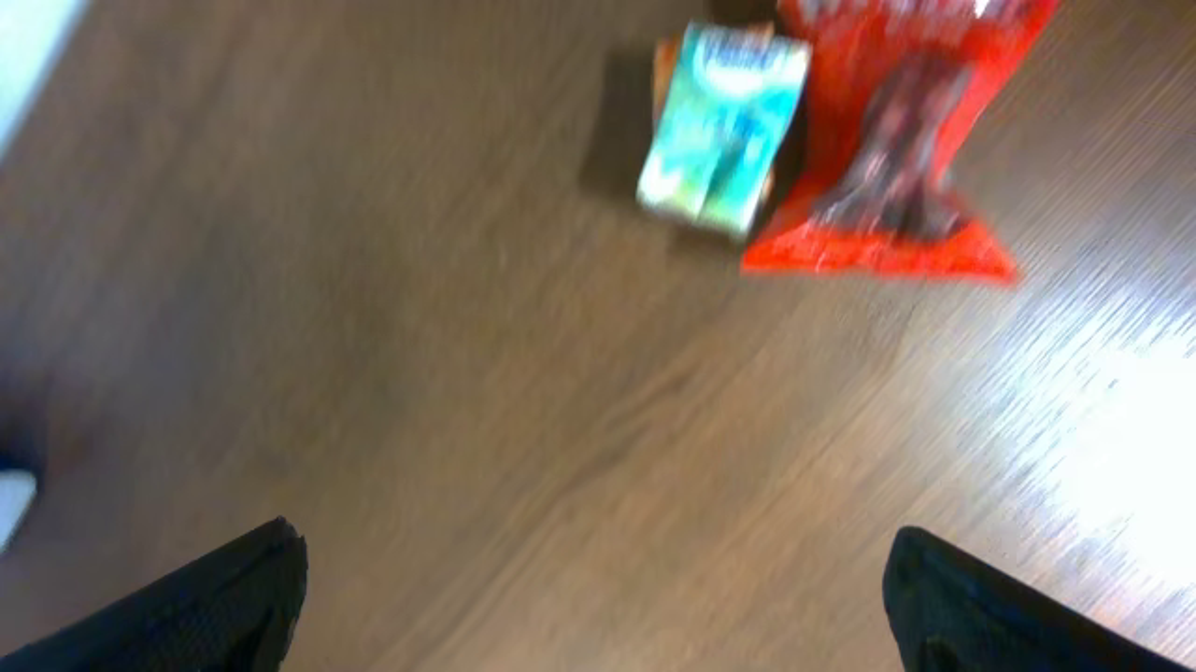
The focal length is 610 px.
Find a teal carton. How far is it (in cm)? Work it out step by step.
Position in the image: (740, 68)
Opposite edges: (664, 107), (780, 143)
Span in the image = √((780 − 664)² + (143 − 107)²) = 121 px
True span ≈ 5.2 cm
Distance from the camera = focal length × true span ÷ span in the image = 610 × 5.2 ÷ 121 = 26.2 cm
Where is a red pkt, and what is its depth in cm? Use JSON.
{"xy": [916, 64], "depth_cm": 24.1}
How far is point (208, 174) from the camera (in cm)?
36.0
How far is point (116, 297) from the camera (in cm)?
37.6
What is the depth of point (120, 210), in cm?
37.2
